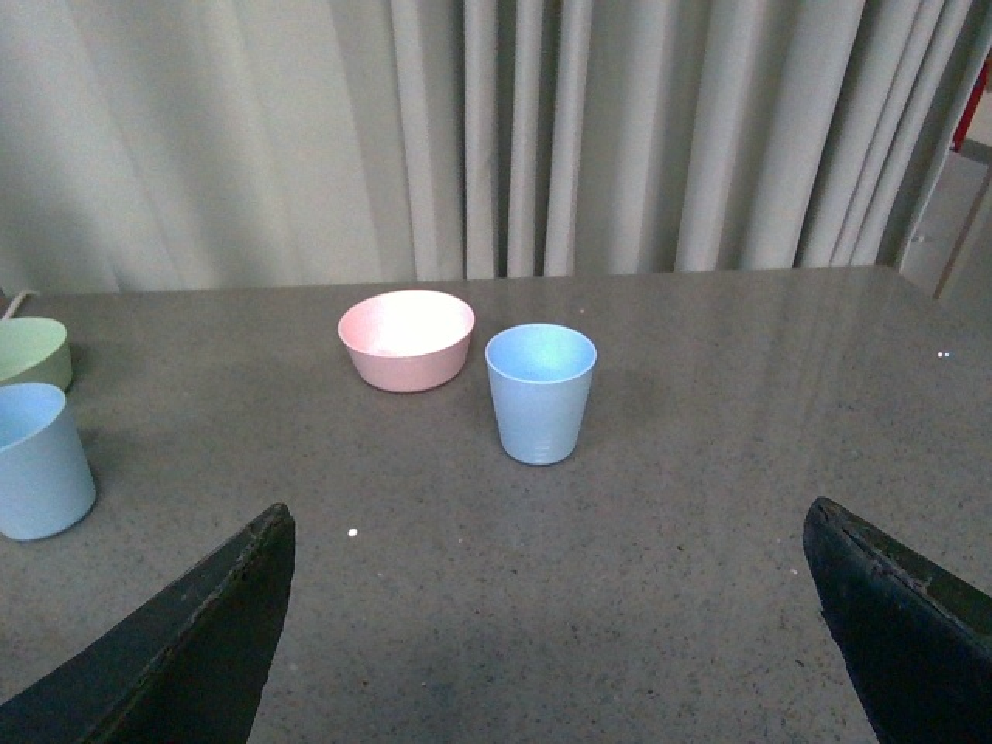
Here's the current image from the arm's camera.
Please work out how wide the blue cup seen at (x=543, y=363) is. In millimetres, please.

65 millimeters

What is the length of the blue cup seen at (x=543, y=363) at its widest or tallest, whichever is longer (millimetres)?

102 millimeters

